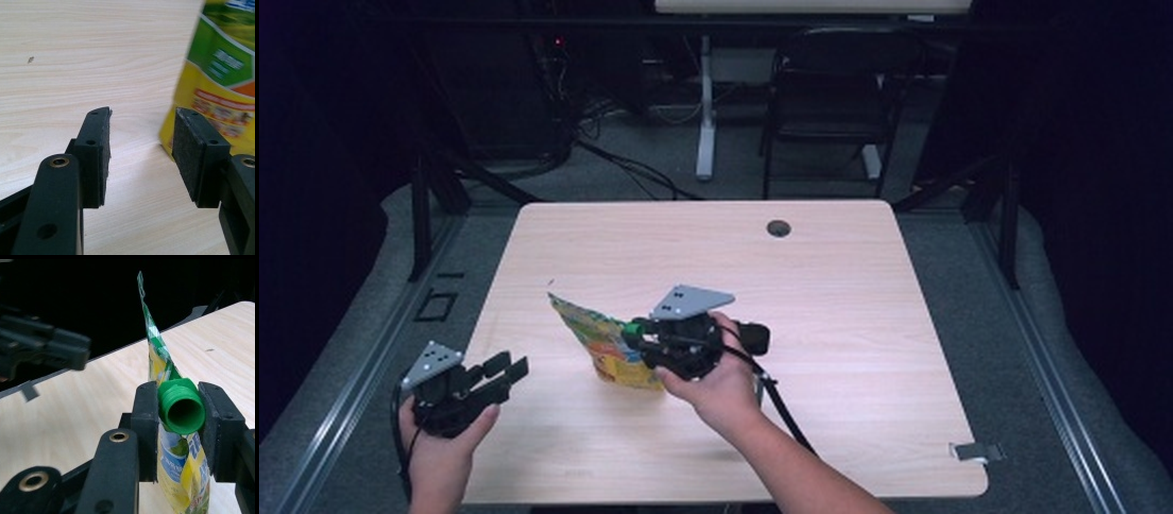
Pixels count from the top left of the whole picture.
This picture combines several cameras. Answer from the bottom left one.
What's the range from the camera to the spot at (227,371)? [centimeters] ~36.9 cm.
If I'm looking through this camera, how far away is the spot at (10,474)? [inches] ~12.0 in.
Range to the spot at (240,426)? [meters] ~0.072 m.
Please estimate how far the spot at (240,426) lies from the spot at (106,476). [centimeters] ~4.6 cm.
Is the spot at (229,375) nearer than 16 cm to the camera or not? No.
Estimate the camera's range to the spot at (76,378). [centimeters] ~42.0 cm.
